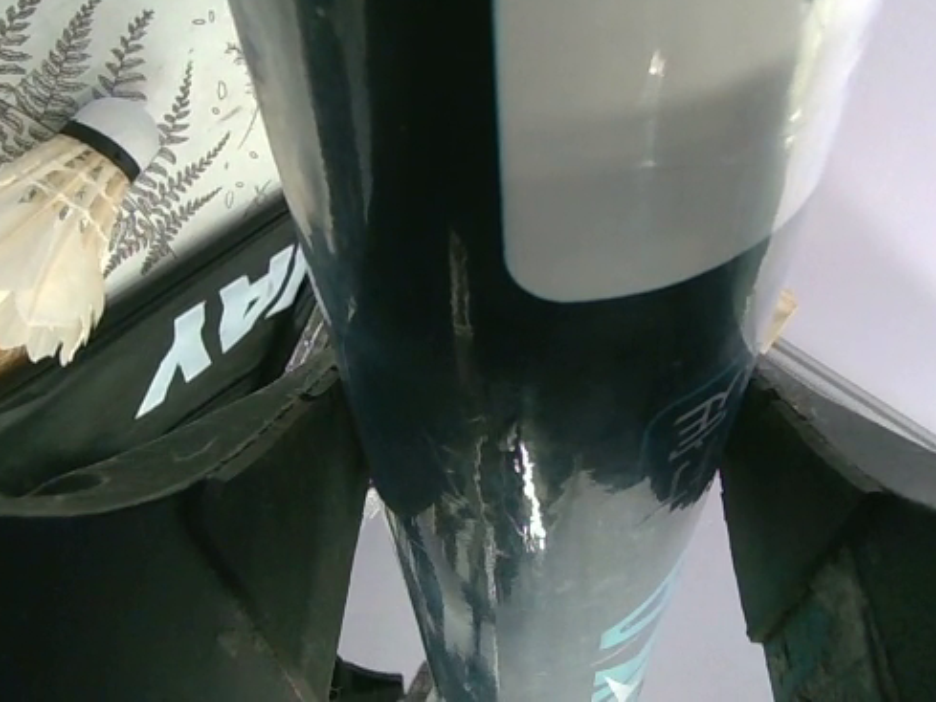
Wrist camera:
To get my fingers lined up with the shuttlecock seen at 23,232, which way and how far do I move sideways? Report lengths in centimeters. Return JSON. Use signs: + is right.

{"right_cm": -14.7}

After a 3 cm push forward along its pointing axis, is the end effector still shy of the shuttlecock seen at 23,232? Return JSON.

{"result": true}

